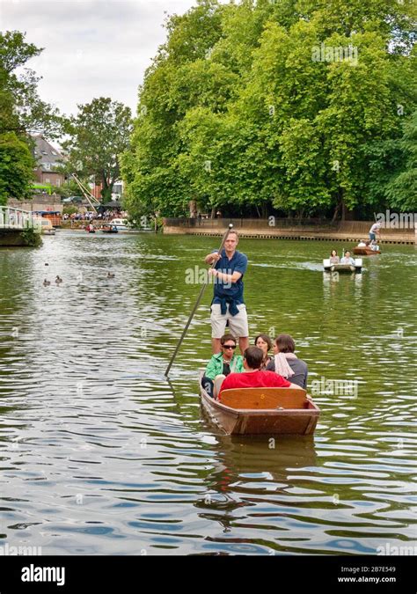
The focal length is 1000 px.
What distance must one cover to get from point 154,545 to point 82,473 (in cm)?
208

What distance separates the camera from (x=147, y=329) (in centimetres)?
2077

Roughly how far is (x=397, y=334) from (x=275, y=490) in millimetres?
11492

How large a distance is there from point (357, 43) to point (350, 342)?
60237 mm

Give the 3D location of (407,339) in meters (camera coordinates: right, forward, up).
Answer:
(3.86, 19.31, -0.82)

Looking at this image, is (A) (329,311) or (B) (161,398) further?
(A) (329,311)

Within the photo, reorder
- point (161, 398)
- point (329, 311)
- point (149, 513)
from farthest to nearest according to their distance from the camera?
1. point (329, 311)
2. point (161, 398)
3. point (149, 513)

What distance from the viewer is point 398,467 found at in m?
9.85

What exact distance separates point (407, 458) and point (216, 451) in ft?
6.44

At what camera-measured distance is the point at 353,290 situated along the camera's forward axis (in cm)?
3086

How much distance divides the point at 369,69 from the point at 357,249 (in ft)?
92.4

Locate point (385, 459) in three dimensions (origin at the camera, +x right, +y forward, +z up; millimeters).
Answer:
(1806, 10172, -1659)

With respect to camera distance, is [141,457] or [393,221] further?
[393,221]

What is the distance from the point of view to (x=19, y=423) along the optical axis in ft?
38.1

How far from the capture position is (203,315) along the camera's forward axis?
23.5 meters

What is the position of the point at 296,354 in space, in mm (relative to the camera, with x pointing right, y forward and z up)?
(1515, 17109, -980)

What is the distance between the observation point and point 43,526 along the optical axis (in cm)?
794

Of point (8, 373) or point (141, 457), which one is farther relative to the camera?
point (8, 373)

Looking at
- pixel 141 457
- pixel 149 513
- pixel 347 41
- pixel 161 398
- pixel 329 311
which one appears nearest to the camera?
pixel 149 513

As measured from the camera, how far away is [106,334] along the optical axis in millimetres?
19703

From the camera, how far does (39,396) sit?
13.3 meters

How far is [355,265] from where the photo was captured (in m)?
39.1

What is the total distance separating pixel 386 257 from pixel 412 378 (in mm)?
37124
